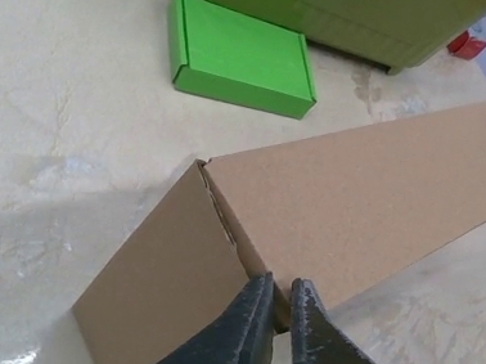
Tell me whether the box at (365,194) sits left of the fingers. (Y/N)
N
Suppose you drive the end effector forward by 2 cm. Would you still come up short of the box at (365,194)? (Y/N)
Y
